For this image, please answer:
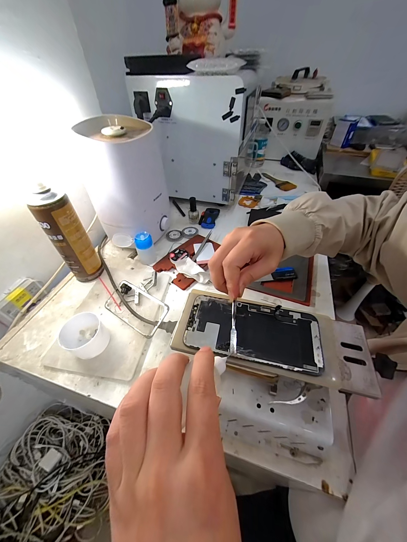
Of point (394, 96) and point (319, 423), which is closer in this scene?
point (319, 423)

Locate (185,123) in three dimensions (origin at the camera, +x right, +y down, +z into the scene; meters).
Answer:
(-0.045, -0.378, 0.539)

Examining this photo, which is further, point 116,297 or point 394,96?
point 394,96

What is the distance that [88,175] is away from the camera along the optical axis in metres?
0.440

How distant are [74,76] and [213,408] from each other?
63.5cm

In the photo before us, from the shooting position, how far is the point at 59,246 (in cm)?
41.3

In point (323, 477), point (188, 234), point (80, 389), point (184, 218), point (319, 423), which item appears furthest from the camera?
point (184, 218)

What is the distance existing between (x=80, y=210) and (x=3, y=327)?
302 mm

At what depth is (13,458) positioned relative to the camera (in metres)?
0.622

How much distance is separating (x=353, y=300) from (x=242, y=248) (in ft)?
3.672

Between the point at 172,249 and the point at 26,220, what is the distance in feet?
0.995

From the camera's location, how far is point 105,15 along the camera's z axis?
72.3 cm

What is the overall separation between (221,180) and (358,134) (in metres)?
0.664

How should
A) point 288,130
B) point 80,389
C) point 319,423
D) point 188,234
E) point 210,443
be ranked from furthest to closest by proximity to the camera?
1. point 288,130
2. point 188,234
3. point 80,389
4. point 319,423
5. point 210,443

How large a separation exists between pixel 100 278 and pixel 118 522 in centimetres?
43.2

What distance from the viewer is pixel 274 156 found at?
933 millimetres

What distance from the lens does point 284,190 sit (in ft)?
2.506

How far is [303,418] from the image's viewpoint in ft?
0.772

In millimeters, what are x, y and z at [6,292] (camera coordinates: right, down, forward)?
(-382, 41, 407)

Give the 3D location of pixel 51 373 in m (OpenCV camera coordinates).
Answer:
(-0.255, 0.171, 0.352)

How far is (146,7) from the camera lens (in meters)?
0.644

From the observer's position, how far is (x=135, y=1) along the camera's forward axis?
0.653 metres

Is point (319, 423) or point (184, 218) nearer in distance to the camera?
point (319, 423)
